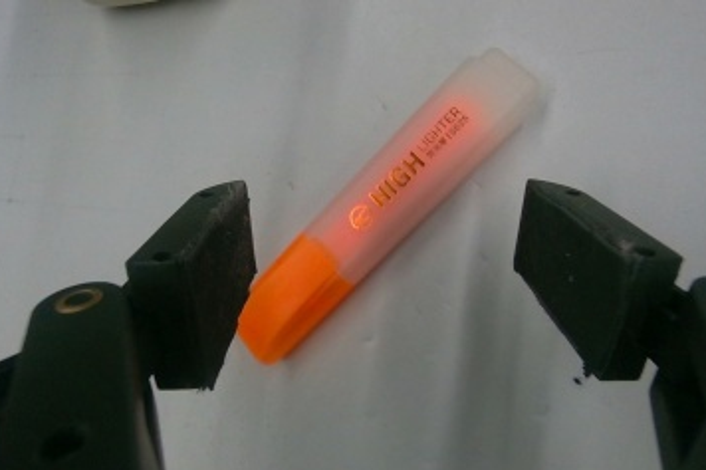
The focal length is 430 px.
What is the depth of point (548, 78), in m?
0.135
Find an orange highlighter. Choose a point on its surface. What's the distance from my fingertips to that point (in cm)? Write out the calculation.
Where the fingertips would meet: pixel (382, 220), depth ≈ 10.8 cm
Orange highlighter: pixel (472, 114), depth ≈ 12.6 cm
Ahead = object depth - fingertip depth = 12.6 - 10.8 = 1.8 cm
Right of the fingertips ≈ 2.7 cm
Down from the fingertips ≈ -3.2 cm
Distance = sqrt(ahead^2 + right^2 + down^2) = sqrt(1.8^2 + 2.7^2 + (-3.2)^2) = 4.6 cm
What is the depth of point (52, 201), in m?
0.190
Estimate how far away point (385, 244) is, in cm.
13.5
